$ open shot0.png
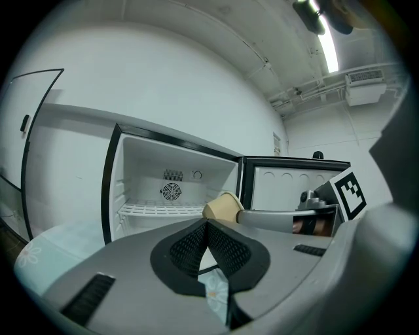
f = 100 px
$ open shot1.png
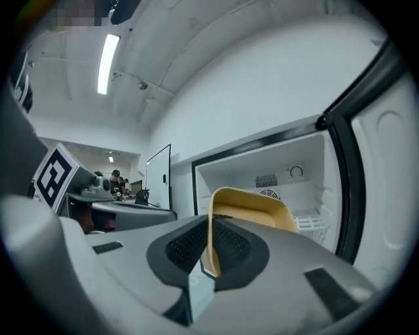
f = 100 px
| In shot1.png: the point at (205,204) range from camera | 346 mm |
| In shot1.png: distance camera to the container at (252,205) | 142 mm |
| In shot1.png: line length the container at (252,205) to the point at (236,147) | 155 mm |
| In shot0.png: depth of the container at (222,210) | 138 mm |
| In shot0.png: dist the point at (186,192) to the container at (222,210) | 354 mm |
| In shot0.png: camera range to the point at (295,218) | 83 mm |
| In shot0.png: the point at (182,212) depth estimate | 310 mm |
